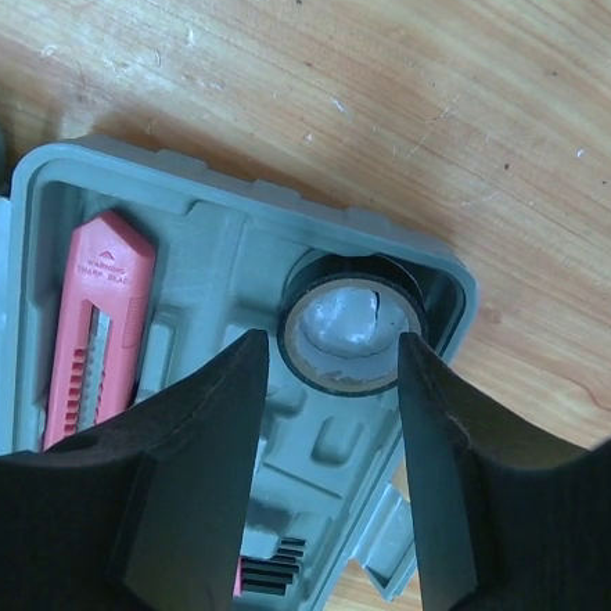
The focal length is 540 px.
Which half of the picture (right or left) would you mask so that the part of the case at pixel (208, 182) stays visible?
right
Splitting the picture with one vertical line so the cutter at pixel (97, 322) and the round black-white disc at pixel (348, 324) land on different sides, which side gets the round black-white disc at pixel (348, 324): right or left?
right
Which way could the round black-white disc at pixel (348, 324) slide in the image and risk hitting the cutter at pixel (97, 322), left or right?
left
